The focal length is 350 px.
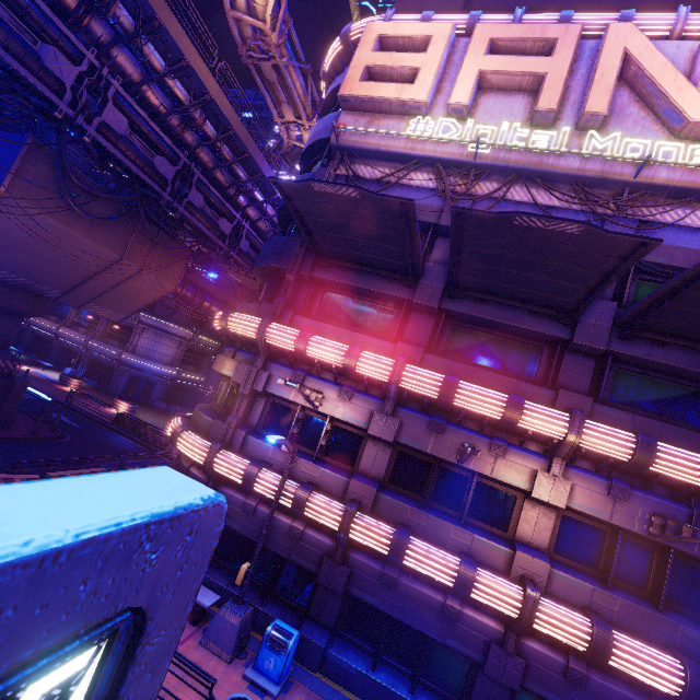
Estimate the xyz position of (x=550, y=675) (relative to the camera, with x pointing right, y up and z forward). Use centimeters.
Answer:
(515, -835, 898)

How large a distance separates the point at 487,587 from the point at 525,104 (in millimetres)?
14721

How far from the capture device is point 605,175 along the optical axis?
10.6m

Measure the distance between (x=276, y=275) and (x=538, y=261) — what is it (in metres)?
9.27

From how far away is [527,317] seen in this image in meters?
11.1

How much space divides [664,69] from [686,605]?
14.8 meters

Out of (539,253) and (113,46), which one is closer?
(539,253)

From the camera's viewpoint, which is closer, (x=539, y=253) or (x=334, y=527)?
(x=539, y=253)

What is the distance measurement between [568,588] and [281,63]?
26.0m

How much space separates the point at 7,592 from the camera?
613mm

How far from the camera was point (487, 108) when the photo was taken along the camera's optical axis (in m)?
12.0

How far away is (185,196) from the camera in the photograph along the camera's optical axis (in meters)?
18.9

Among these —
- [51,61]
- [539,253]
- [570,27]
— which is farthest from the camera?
[51,61]

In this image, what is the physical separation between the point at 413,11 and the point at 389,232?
14.7m

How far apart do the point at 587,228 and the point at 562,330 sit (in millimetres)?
4513

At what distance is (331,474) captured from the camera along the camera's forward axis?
37.7 ft

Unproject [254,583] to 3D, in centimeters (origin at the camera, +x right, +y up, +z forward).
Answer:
(-323, -788, 1180)

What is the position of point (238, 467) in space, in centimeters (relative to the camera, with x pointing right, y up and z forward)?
(-362, -384, 1142)

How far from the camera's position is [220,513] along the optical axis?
1.21 m

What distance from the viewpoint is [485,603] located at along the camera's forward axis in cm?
915

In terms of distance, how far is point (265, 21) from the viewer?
17766 mm

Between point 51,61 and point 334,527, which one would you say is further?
point 51,61

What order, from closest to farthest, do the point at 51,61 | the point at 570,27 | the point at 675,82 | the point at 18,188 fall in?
the point at 675,82 → the point at 570,27 → the point at 51,61 → the point at 18,188
